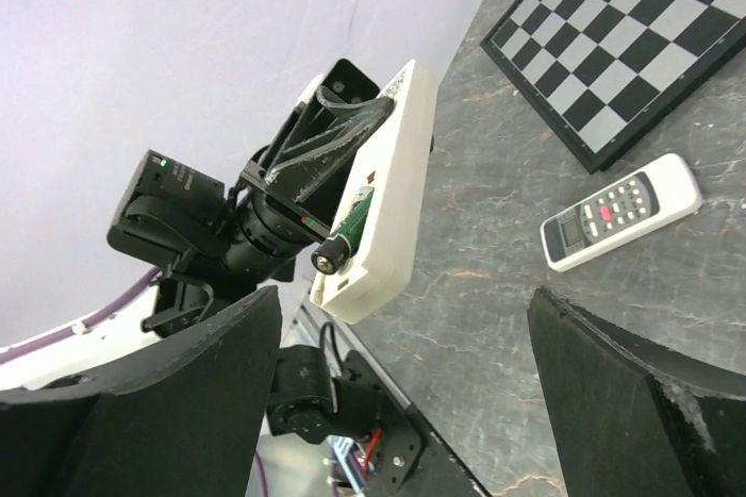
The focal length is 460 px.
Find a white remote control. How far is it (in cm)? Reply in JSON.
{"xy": [655, 196], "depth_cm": 36.2}
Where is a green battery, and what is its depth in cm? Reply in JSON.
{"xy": [337, 247], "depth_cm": 16.0}
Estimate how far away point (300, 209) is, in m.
0.257
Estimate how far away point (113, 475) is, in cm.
6.6
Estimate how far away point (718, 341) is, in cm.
30.8
